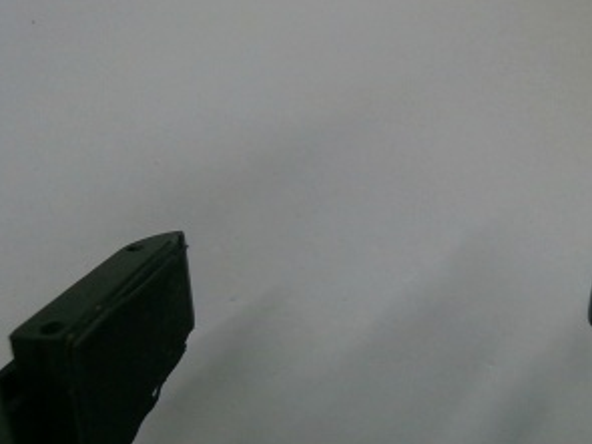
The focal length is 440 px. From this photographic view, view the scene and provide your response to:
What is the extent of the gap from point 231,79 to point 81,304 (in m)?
0.13

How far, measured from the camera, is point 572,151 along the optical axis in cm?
15.1

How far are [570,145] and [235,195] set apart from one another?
4.89 inches

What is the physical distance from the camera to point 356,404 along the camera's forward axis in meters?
0.11

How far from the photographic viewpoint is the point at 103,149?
0.16m

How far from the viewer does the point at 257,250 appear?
0.14m

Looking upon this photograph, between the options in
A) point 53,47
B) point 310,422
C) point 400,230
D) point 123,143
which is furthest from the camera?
point 53,47

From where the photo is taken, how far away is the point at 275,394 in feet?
0.37

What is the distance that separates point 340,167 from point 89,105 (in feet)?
0.32

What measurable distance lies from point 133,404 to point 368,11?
0.634 ft

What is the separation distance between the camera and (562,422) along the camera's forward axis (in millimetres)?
103

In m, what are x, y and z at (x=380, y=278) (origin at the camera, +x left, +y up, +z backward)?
(-0.025, -0.017, -0.127)

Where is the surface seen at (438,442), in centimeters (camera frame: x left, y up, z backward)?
(-3.5, -5.4, -10.3)

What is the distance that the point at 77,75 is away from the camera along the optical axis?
0.18 meters

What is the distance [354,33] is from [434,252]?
4.48 inches

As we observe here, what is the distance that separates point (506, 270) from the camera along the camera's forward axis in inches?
4.97

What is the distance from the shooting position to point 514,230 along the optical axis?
0.439ft

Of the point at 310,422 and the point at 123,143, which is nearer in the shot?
the point at 310,422

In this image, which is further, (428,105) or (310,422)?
(428,105)

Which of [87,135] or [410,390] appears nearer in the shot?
[410,390]

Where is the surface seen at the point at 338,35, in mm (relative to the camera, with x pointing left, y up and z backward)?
(-19, 83, -193)

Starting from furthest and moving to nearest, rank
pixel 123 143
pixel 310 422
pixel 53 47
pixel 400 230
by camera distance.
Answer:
1. pixel 53 47
2. pixel 123 143
3. pixel 400 230
4. pixel 310 422

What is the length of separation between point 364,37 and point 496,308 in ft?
0.43
